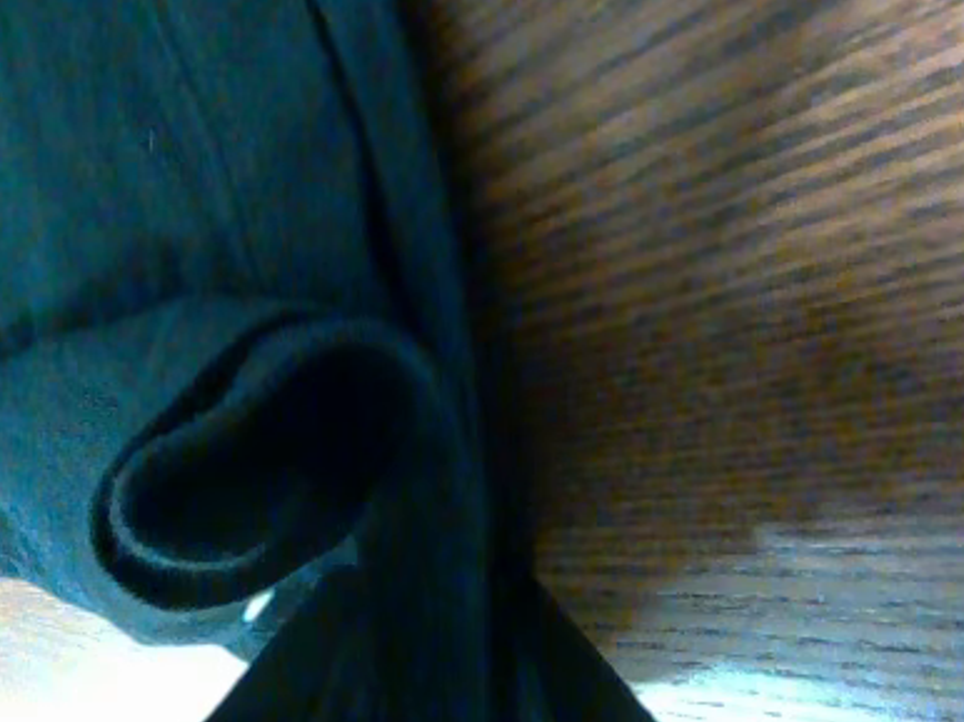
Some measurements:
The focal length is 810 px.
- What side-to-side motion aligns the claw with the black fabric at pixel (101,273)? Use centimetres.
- Left 4.8 centimetres
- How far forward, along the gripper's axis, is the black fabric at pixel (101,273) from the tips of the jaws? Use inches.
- 1.5 inches
